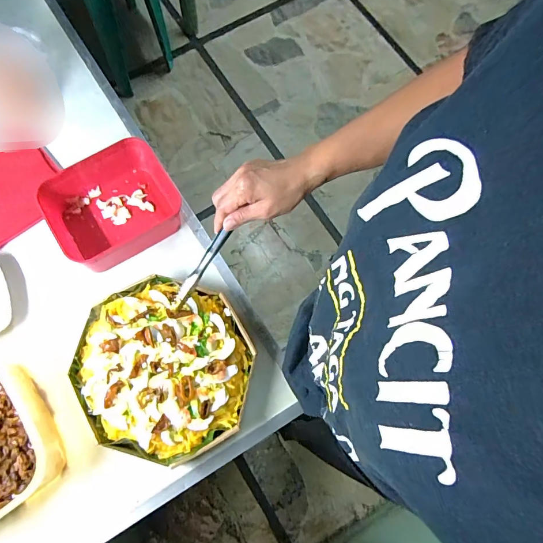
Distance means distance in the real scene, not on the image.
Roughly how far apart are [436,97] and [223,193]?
231 mm

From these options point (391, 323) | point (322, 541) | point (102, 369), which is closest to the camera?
point (391, 323)

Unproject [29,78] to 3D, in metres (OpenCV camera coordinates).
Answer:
(-0.459, -0.361, 0.680)

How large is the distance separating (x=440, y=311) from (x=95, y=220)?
1.841 feet

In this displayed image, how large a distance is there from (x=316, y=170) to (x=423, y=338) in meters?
0.26

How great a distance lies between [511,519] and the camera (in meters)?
0.15

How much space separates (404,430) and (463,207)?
12.3 centimetres

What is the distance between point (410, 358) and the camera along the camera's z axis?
0.21 meters

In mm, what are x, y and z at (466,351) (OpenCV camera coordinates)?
(92, 40, 186)

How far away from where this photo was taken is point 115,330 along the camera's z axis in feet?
1.63

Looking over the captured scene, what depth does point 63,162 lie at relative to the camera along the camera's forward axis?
731 mm

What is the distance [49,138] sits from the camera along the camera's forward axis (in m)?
0.72

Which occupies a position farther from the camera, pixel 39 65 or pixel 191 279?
pixel 39 65

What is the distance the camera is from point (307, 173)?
0.42 m

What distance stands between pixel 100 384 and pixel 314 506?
95.1cm

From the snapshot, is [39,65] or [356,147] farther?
[39,65]

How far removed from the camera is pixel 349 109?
1647mm

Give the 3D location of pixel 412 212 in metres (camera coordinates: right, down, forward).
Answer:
(0.084, -0.034, 0.243)

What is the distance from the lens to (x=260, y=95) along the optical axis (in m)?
1.58

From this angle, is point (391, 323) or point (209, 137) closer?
point (391, 323)

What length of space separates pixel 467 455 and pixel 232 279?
0.45 meters

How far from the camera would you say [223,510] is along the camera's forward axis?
3.639 feet

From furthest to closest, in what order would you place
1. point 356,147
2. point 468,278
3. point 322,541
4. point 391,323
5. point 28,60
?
point 322,541, point 28,60, point 356,147, point 391,323, point 468,278
